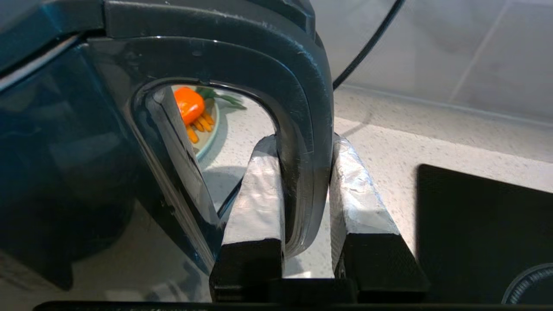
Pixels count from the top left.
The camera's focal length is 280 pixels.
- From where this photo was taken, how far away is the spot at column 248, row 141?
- Roughly 37.0 centimeters
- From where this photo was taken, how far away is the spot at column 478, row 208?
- Roughly 30.0 centimeters
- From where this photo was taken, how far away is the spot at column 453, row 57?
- Roughly 28.3 centimeters
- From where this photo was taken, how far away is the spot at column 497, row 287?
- Roughly 24.7 centimeters
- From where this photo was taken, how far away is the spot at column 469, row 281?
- Roughly 25.1 centimeters
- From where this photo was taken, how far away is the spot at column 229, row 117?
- Roughly 38.7 centimeters
